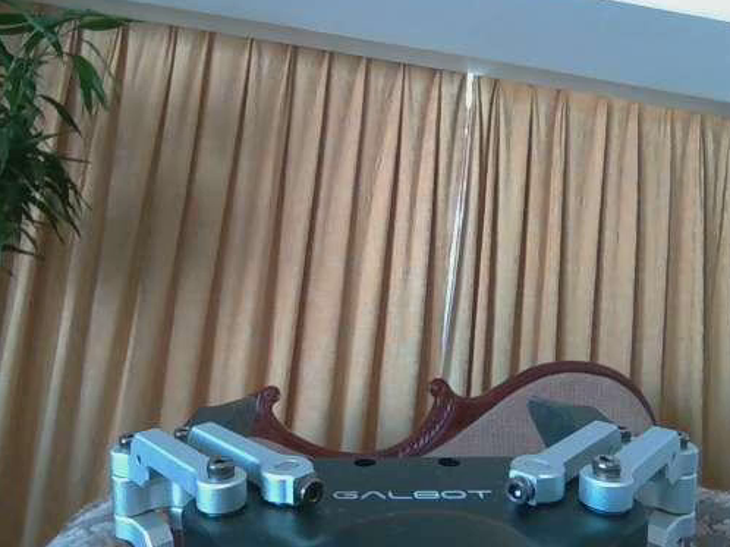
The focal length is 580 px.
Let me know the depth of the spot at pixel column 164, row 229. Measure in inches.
94.3 inches
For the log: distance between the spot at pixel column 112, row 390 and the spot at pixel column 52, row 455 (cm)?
31.5 centimeters
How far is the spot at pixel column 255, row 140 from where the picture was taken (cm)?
249.2 centimeters
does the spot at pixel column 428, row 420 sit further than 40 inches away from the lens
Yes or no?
Yes
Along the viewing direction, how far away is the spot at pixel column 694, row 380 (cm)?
263.2 centimeters
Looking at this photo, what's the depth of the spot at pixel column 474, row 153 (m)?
2.616 meters
